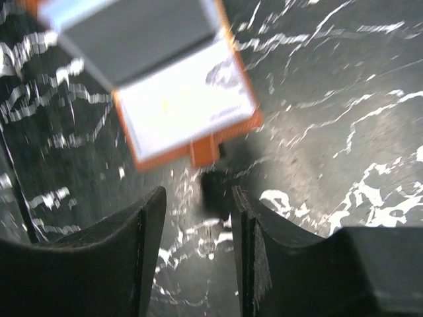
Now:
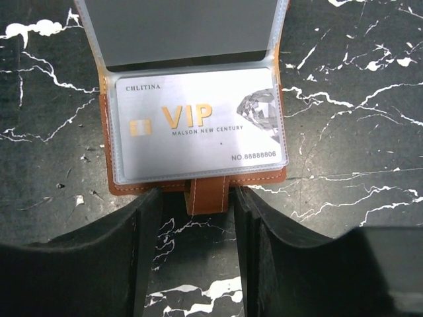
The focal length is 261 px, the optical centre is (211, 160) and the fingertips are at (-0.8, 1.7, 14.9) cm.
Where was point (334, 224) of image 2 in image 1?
[321, 144]
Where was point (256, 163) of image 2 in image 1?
[231, 117]
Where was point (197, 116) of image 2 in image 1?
[177, 96]
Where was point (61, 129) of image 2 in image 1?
[99, 130]
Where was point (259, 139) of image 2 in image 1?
[227, 96]
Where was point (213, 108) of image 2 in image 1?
[187, 88]
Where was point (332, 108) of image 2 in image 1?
[289, 47]
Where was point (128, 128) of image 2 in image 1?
[136, 121]
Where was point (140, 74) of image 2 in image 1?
[135, 80]
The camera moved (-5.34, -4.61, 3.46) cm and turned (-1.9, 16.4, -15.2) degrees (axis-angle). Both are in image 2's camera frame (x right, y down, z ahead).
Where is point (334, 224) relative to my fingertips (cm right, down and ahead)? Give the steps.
In image 1: (321, 144)
Lens distortion: small
Corrected for the turn = (321, 144) rotated by (1.9, -16.4, 15.2) degrees = (243, 155)
Shift in x = 243 − 334 = -91 px
Pixels from centre = 243 − 211 = 32 px
Depth = (focal length × move right − pixels from centre × move ahead) ÷ shift = (261 × (-5.34) − 32 × 3.46) ÷ (-91) = (-1393.74 − 110.72) ÷ (-91) = -1504.46 ÷ (-91) = 16.5 cm
Right of the camera = (x − centre x) × depth ÷ focal length = (334 − 211) × 16.5 ÷ 261 = 7.8 cm
Down from the camera = (y − centre y) × depth ÷ focal length = (224 − 160) × 16.5 ÷ 261 = 4.0 cm
Offset = (right, down, depth) − fingertips = (7.8, 4.0, 16.5) − (-0.8, 1.7, 14.9) = (8.6, 2.3, 1.6) cm
Between the fingers? no
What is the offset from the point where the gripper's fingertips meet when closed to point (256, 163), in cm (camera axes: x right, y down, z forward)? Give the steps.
In image 1: (231, 117)
Lens distortion: small
Corrected for the turn = (231, 117) rotated by (1.9, -16.4, 15.2) degrees = (168, 104)
Shift in x = 168 − 256 = -88 px
Pixels from centre = 168 − 211 = -43 px
Depth = (focal length × move right − pixels from centre × move ahead) ÷ shift = (261 × (-5.34) − (-43) × 3.46) ÷ (-88) = (-1393.74 − (-148.78)) ÷ (-88) = -1244.96 ÷ (-88) = 14.1 cm
Right of the camera = (x − centre x) × depth ÷ focal length = (256 − 211) × 14.1 ÷ 261 = 2.4 cm
Down from the camera = (y − centre y) × depth ÷ focal length = (163 − 160) × 14.1 ÷ 261 = 0.2 cm
Offset = (right, down, depth) − fingertips = (2.4, 0.2, 14.1) − (-0.8, 1.7, 14.9) = (3.2, -1.5, -0.8) cm
Between the fingers? maybe
